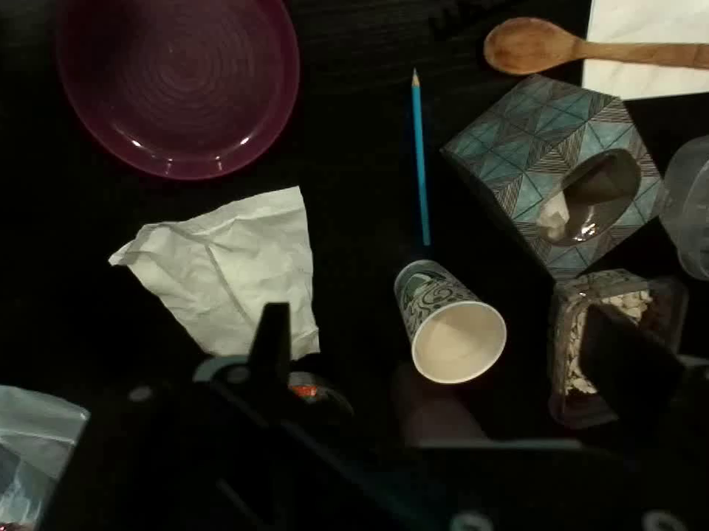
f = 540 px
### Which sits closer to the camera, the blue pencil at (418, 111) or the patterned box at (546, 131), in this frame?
The patterned box is nearer.

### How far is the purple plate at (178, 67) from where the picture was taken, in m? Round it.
Looks like 0.45 meters.

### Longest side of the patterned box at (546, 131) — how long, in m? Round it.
0.16 meters.

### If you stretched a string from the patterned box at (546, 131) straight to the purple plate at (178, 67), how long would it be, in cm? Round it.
I get 30 centimeters.

